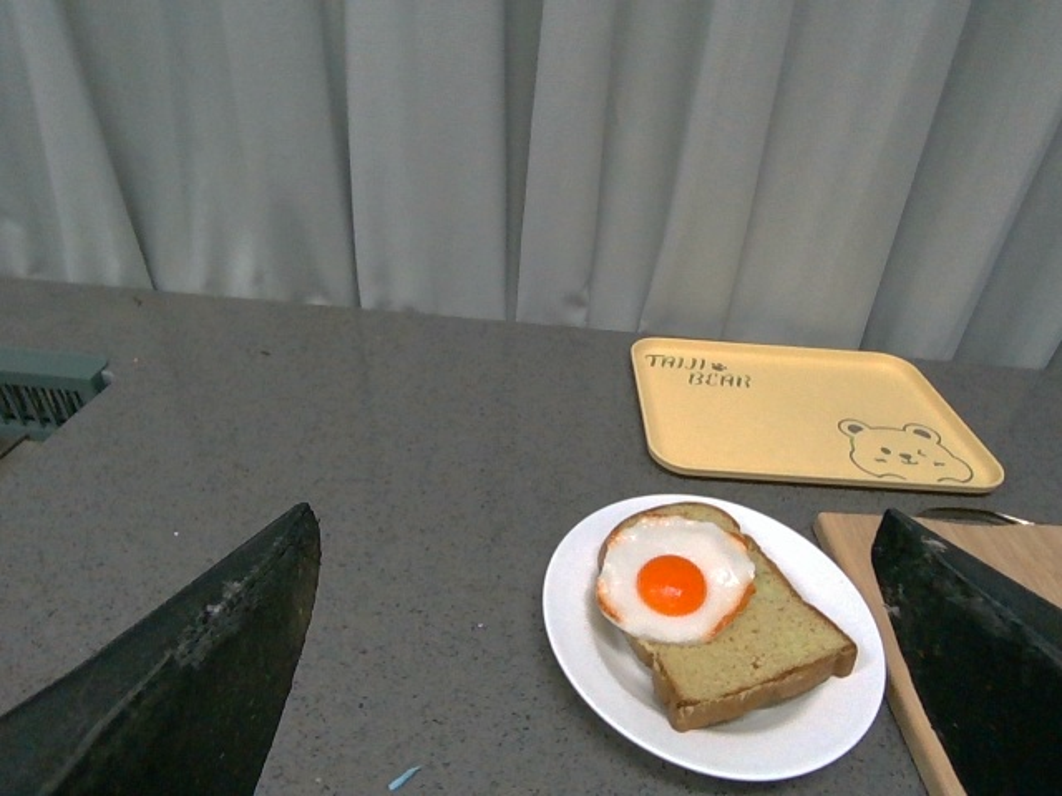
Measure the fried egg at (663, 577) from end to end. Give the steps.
Physical span ≈ 8.6 cm
Edges: (601, 565), (751, 595)
Span in pixels = √((751 − 601)² + (595 − 565)²) = 153 px
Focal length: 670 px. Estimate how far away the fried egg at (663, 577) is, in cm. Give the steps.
Distance from the camera = focal length × physical span / span in pixels = 670 × 8.6 / 153 = 37.7 cm
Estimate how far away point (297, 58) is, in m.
0.634
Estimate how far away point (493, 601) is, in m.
0.429
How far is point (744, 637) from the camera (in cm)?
37.2
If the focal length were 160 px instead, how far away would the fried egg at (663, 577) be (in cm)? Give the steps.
Distance from the camera = focal length × physical span / span in pixels = 160 × 8.6 / 153 = 9.0 cm
